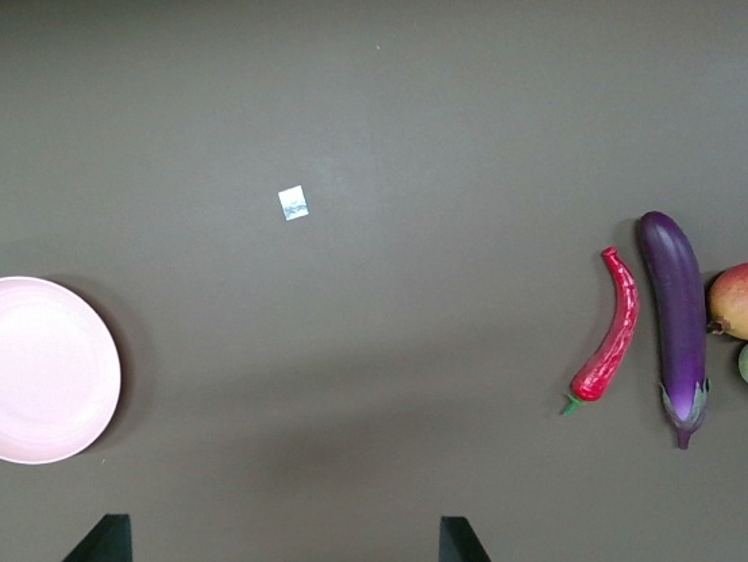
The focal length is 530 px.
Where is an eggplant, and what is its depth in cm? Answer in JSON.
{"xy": [669, 256], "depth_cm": 50.6}
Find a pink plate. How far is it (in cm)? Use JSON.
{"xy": [23, 364], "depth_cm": 55.6}
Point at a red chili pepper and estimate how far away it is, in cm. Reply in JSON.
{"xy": [590, 384], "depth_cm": 53.3}
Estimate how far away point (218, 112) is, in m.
0.528
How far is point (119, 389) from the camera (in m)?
0.546
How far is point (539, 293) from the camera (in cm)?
54.5
